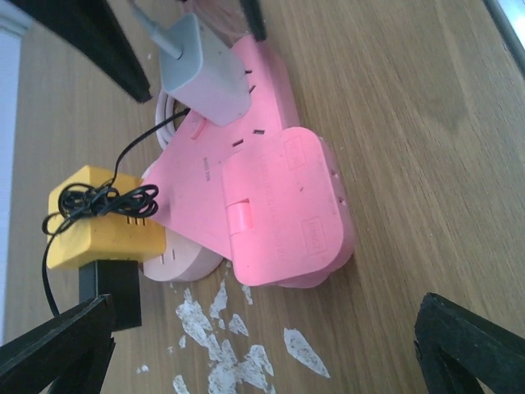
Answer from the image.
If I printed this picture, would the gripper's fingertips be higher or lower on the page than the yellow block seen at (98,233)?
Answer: Lower.
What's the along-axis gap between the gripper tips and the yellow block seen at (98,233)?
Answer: 10.1 cm.
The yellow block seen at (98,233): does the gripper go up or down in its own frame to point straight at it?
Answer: Down.
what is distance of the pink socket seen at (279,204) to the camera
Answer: 14.0 cm.
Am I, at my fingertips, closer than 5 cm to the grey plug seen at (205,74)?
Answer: No.
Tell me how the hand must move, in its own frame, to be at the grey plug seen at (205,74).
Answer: Left by 2.7 cm, then up by 6.0 cm, then forward by 9.1 cm.
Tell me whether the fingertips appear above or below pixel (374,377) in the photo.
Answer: Above.
